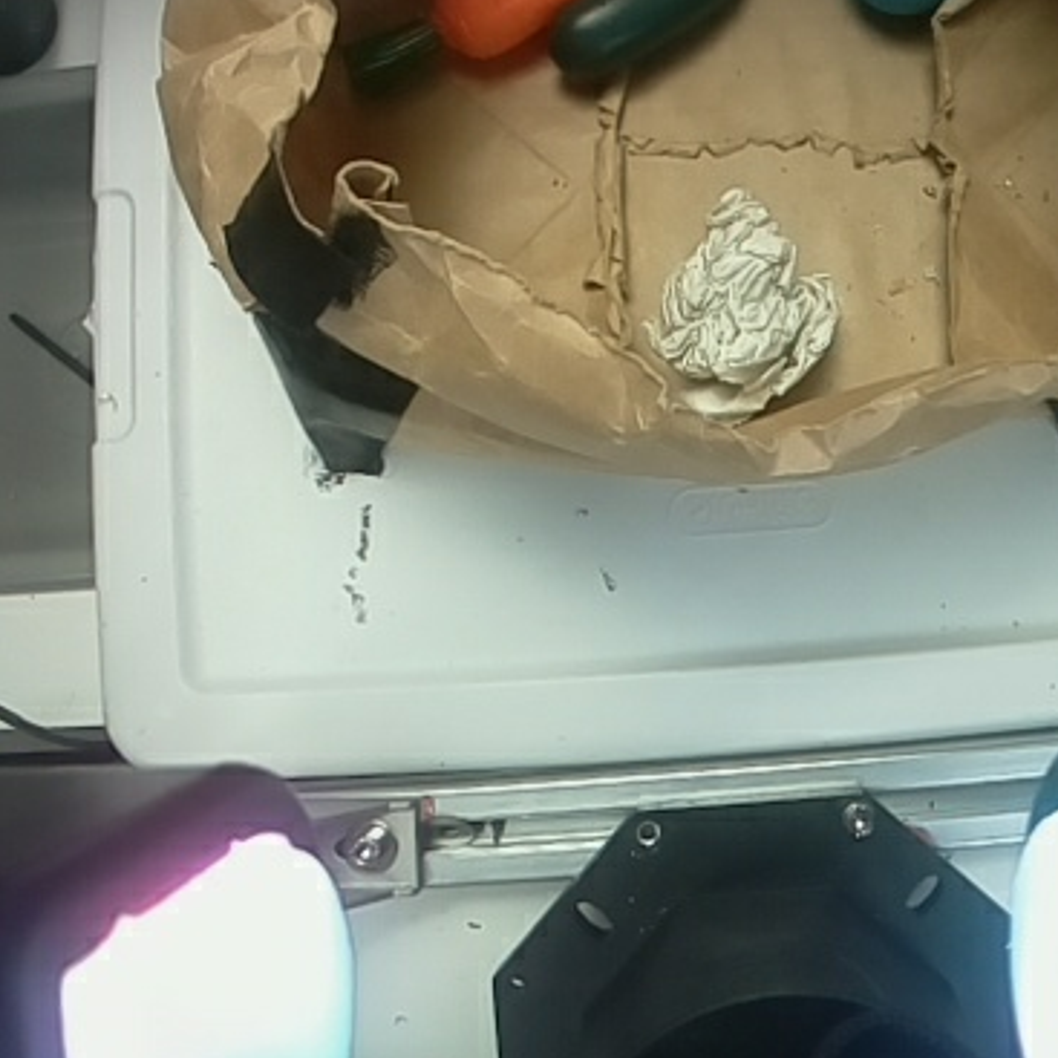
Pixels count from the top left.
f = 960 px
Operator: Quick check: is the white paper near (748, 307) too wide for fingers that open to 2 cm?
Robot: yep
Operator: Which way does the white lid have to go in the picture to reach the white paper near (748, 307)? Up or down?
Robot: up
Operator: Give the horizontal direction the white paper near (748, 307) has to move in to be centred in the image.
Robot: left
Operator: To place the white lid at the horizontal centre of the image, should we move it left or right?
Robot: left
